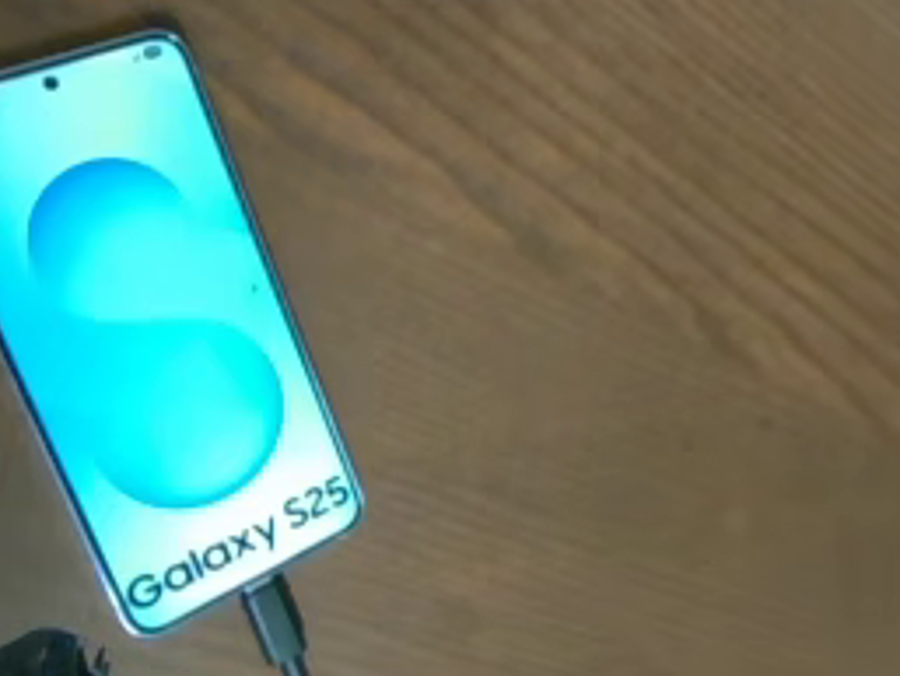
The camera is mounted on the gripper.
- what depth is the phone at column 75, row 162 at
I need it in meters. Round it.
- 0.28m from the camera.
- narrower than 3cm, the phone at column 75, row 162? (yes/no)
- No
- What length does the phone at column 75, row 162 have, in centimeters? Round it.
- around 14cm
